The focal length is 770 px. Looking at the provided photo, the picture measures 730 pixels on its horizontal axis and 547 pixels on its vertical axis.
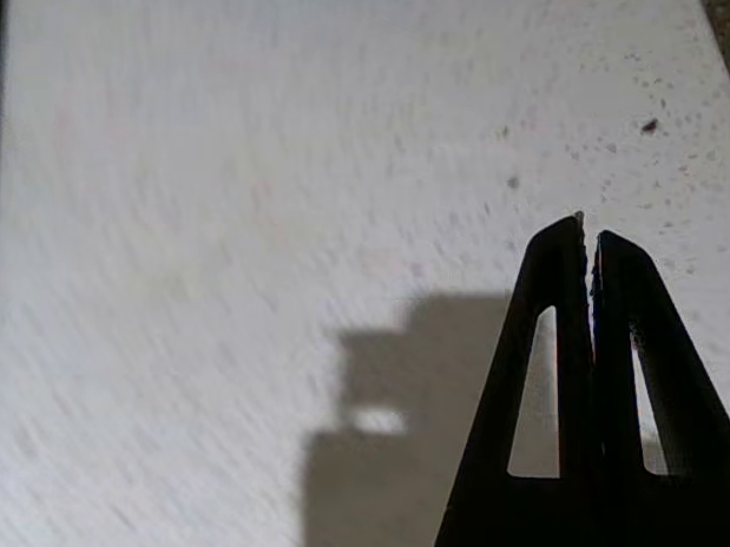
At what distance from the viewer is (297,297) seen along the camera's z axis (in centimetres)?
26.1

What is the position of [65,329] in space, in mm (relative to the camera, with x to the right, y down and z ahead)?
(-95, 18, 267)

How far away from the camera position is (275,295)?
10.31 inches

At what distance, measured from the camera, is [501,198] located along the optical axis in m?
0.266

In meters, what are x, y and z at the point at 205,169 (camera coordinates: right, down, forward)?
(-0.054, -0.037, 0.284)

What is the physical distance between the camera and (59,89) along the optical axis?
305mm

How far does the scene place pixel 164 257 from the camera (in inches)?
10.73

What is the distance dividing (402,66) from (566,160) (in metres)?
0.073

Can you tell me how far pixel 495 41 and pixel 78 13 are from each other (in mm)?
161

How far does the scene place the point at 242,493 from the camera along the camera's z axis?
0.239 metres

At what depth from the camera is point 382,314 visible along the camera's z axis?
0.254 m

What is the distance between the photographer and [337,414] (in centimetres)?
24.4

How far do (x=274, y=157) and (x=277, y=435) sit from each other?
100 millimetres

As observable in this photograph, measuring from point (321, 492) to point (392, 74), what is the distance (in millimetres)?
154

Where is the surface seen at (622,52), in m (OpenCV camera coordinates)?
(0.100, -0.087, 0.287)

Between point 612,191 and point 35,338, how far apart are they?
0.650ft

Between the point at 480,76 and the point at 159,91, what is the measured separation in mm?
119

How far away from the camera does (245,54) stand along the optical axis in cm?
30.3
